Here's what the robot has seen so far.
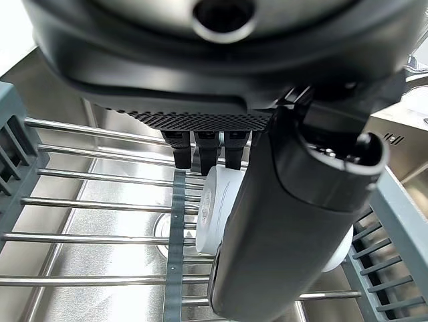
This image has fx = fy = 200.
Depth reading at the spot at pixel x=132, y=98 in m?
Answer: 0.062 m.
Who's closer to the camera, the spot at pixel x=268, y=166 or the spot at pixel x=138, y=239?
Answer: The spot at pixel x=268, y=166.
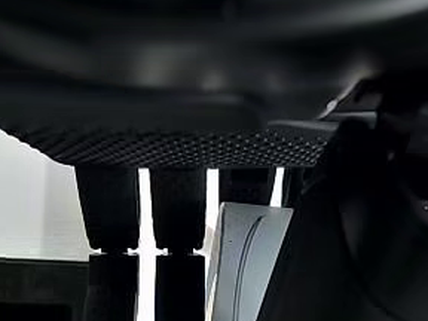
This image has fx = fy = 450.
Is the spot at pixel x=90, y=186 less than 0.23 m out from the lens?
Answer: Yes.
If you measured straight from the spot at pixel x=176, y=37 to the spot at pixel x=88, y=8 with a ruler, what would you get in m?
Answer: 0.010 m.
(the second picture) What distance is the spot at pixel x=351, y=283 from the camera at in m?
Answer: 0.060 m.
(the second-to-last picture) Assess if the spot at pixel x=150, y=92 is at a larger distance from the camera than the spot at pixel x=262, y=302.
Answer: No.
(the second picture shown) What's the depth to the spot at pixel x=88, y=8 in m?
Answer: 0.054 m.
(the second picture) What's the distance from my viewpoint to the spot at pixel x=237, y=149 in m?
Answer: 0.092 m.
